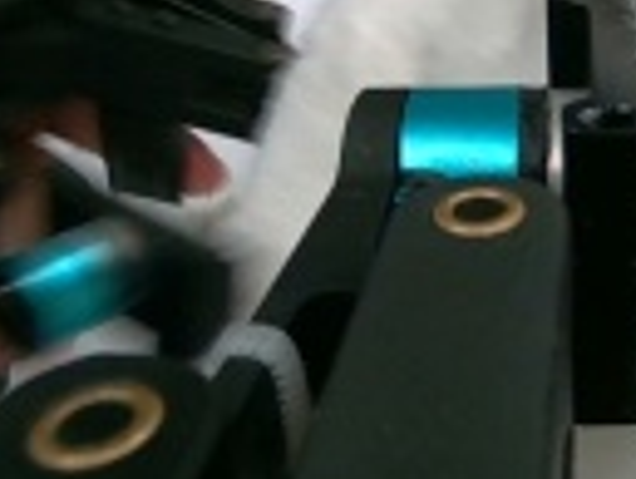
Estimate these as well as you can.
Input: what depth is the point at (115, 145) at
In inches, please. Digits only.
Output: 11
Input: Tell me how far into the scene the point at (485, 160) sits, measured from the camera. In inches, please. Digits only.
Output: 3
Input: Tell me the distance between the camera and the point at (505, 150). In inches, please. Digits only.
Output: 3
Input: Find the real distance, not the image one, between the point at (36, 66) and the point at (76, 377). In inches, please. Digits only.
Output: 7
